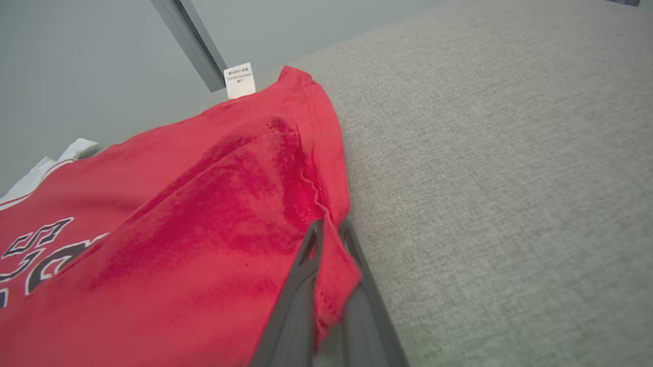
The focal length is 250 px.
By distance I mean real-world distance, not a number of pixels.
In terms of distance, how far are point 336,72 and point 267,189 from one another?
0.15 meters

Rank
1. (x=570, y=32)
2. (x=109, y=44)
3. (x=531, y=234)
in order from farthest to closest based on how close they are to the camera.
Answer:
(x=109, y=44)
(x=570, y=32)
(x=531, y=234)

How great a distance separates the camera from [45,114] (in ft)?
1.80

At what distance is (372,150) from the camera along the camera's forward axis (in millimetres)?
143

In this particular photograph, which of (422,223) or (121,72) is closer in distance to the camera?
(422,223)

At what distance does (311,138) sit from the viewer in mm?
141

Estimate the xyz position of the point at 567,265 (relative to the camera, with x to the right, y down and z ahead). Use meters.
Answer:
(0.085, 0.021, 0.086)

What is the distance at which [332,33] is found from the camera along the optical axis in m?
0.54

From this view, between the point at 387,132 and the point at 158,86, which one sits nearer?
the point at 387,132

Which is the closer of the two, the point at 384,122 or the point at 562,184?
the point at 562,184

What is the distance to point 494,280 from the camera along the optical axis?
0.09 metres

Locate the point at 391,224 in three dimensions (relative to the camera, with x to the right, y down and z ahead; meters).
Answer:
(0.029, 0.009, 0.111)

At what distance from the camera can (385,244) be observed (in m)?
0.11

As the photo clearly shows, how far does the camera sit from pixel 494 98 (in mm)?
146

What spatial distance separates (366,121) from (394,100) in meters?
0.03

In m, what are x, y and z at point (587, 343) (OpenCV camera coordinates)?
(0.080, 0.042, 0.072)

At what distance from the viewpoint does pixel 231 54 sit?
1.770ft

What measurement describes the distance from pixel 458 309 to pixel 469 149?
0.08 m

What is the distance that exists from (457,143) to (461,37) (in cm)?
14.2

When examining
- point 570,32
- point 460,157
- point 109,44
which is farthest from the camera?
point 109,44

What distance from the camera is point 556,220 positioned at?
9.5cm

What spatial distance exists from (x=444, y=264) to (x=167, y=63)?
0.67m

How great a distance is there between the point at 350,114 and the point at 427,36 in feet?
0.44
